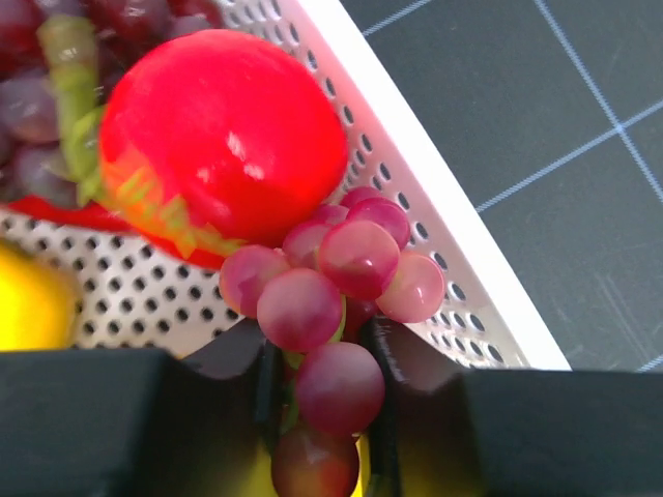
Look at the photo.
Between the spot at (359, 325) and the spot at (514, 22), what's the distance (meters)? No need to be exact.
0.20 m

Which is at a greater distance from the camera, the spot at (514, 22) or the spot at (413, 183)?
the spot at (514, 22)

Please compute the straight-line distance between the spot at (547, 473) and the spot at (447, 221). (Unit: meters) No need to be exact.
0.09 m

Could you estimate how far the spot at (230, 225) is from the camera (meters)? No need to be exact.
0.12 m

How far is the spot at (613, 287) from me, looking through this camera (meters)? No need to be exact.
0.20 m

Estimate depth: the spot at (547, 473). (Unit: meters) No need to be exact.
0.03 m

